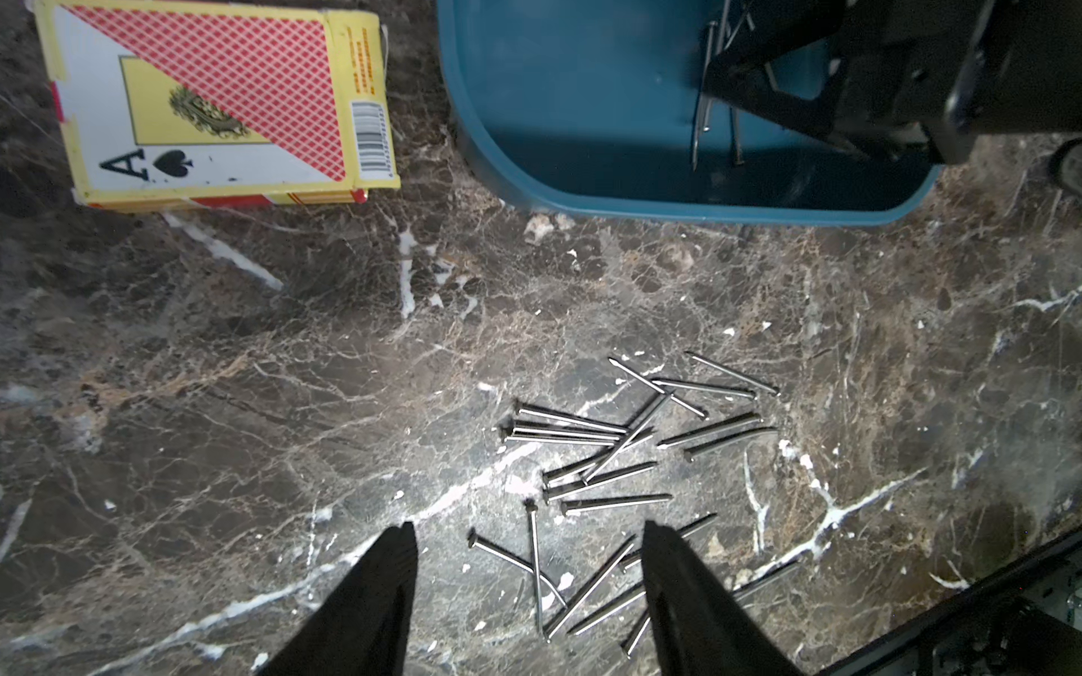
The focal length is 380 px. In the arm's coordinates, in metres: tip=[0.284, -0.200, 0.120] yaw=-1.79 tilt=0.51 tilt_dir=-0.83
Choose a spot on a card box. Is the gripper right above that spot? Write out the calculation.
Card box: at (205, 99)
Where the gripper would land: (470, 420)
Offset right in the image ≈ -0.098 m
Offset up in the image ≈ 0.128 m
Image right, in the arm's axes = (cos(yaw), sin(yaw)) = (cos(-1.79), sin(-1.79)) = (-0.217, -0.976)
Image up, in the arm's axes = (-sin(yaw), cos(yaw)) = (0.976, -0.217)
Move = offset right × image right + offset up × image up = -0.098 × (-0.217, -0.976) + 0.128 × (0.976, -0.217) = (0.146, 0.068) m
Target = tip + move = (0.284, -0.200) + (0.146, 0.068) = (0.430, -0.132) m
Length of the move = √(0.146² + 0.068²) = 0.161 m
Lined up (within 0.02 m)? 0.161 ≥ 0.02, so no
